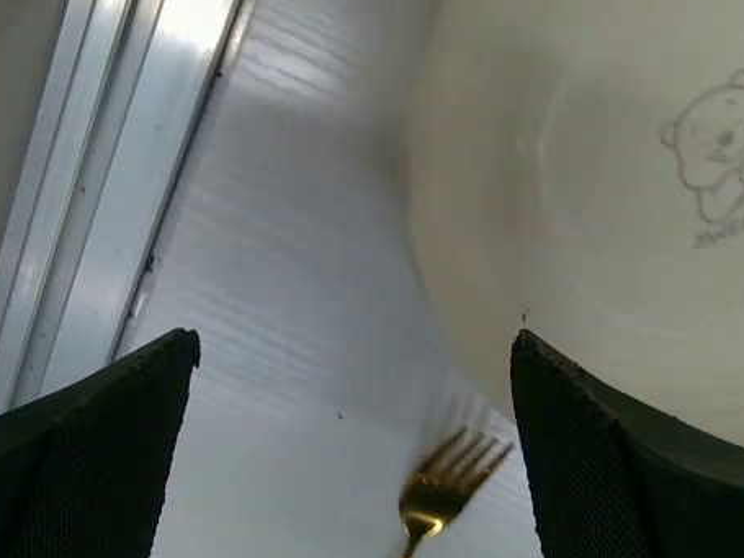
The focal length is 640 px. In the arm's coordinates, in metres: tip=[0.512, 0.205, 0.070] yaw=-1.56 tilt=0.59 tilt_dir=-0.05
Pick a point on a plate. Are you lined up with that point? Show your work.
Plate: at (667, 146)
Where the gripper would land: (348, 273)
Offset right in the picture ≈ 0.092 m
Offset up in the picture ≈ 0.039 m
Picture right, in the arm's axes = (cos(yaw), sin(yaw)) = (cos(-1.56), sin(-1.56)) = (0.011, -1.000)
Picture up, in the arm's axes = (-sin(yaw), cos(yaw)) = (1.000, 0.011)
Move = offset right × picture right + offset up × picture up = 0.092 × (0.011, -1.000) + 0.039 × (1.000, 0.011) = (0.040, -0.092) m
Goal = tip + move = (0.512, 0.205) + (0.040, -0.092) = (0.552, 0.113) m
Distance to move = √(0.040² + (-0.092)²) = 0.100 m
Lined up (within 0.02 m)? 0.100 ≥ 0.02, so no
